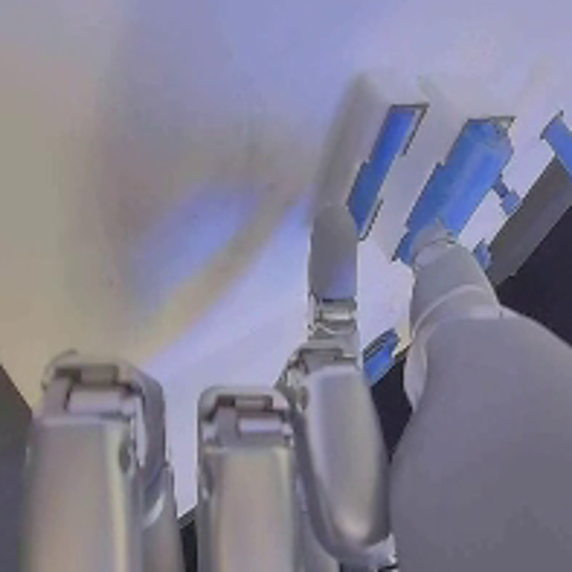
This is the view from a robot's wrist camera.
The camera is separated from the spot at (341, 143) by 0.13 m.
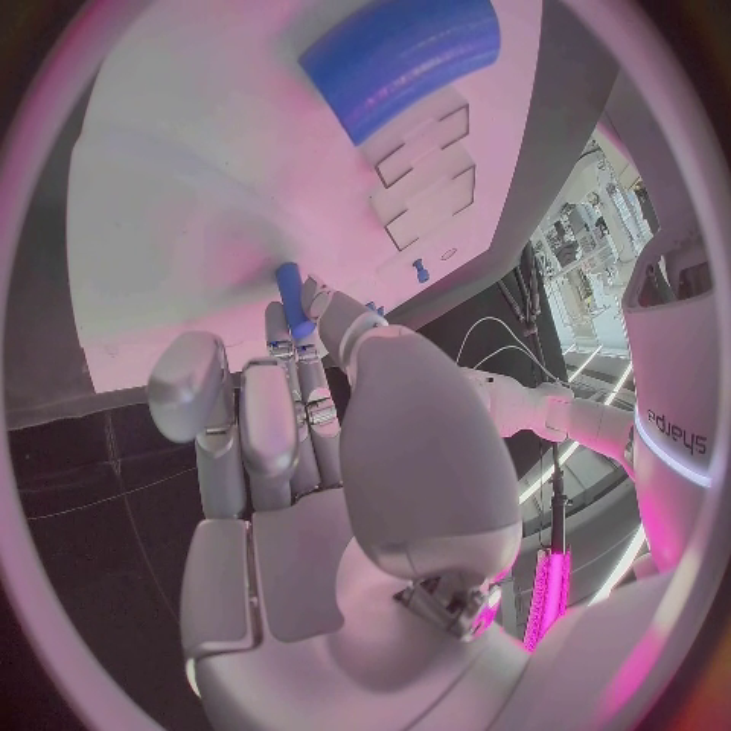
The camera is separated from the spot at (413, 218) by 0.12 m.
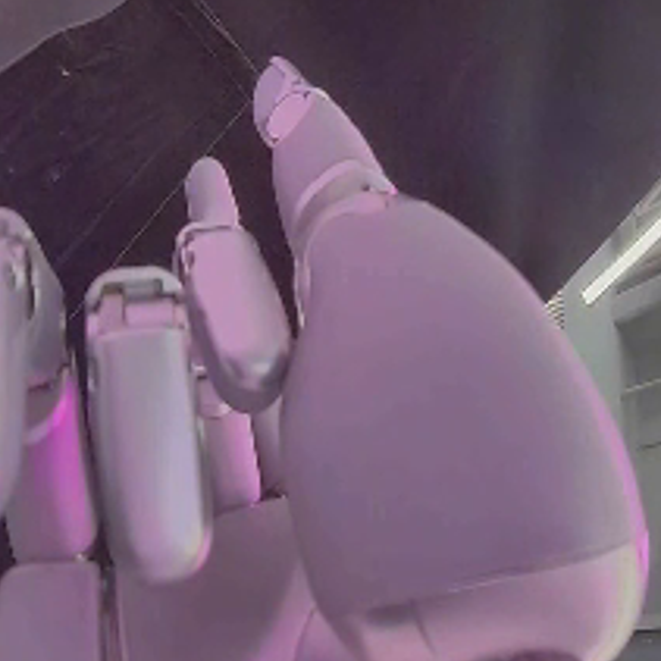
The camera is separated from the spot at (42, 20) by 0.22 m.
